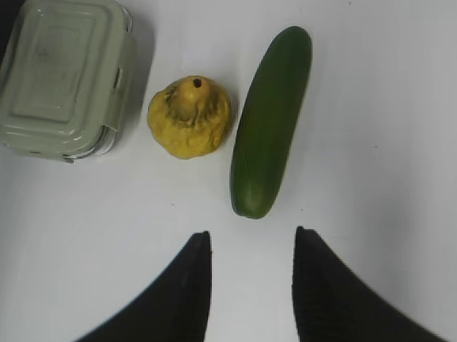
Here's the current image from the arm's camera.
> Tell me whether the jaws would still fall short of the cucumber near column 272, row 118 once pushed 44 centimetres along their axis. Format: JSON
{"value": false}
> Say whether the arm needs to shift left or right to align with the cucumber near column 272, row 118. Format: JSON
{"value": "right"}
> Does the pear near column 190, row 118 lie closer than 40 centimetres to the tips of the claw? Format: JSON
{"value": true}
